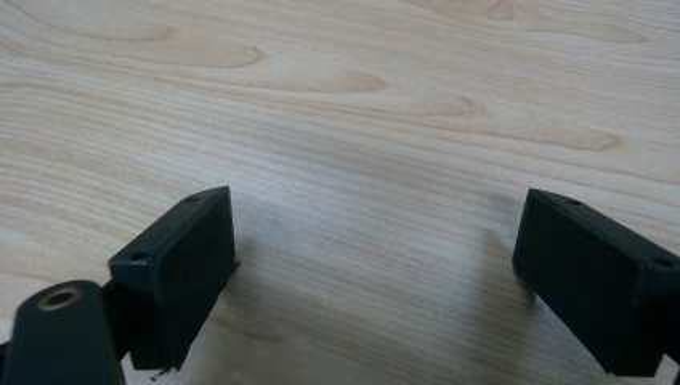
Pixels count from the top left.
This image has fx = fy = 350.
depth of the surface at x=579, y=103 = 12.7 centimeters.
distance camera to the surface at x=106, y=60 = 13.9 centimeters.
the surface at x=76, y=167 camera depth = 11.6 centimeters.
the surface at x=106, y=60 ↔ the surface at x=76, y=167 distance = 5.1 centimeters.
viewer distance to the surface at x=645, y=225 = 10.4 centimeters.
